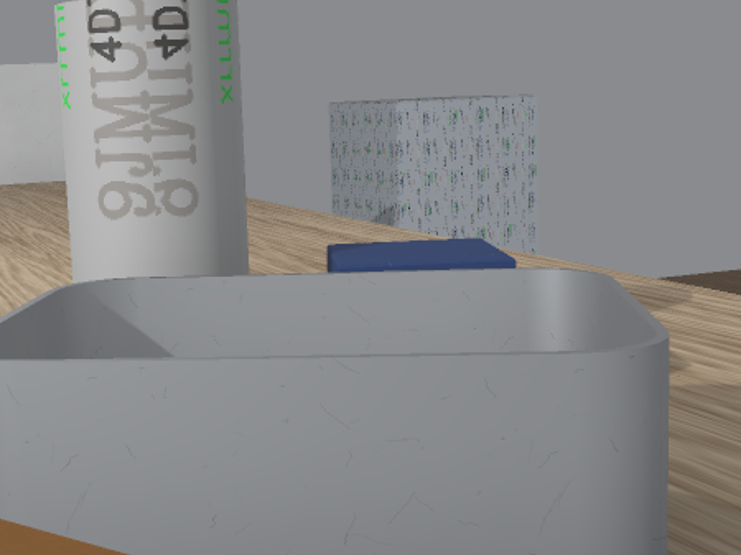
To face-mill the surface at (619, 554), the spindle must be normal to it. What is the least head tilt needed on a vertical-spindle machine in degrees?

90°

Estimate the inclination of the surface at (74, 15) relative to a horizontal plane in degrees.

90°

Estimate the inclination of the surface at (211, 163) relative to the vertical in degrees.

0°

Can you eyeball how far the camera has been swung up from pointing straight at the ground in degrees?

81°

